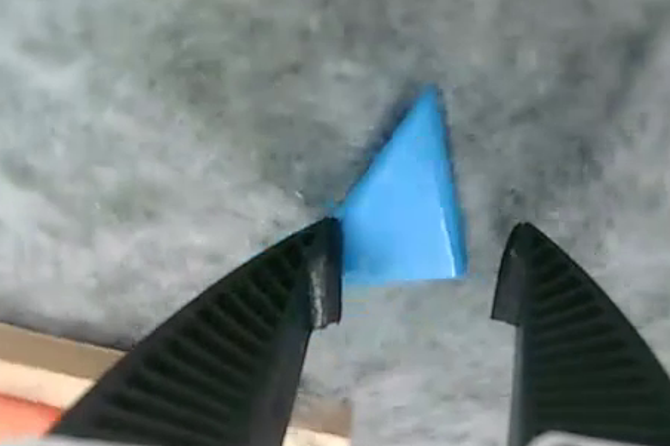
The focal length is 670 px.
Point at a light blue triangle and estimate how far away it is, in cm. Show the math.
Position in the image: (408, 203)
Edges: (347, 194), (452, 181)
Span in pixels = √((452 − 347)² + (194 − 181)²) = 106 px
Actual span ≈ 1.9 cm
Depth = focal length × actual span / span in pixels = 670 × 1.9 / 106 = 12.0 cm
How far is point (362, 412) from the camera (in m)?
0.147
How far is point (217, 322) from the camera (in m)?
0.099
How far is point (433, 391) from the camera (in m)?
0.144
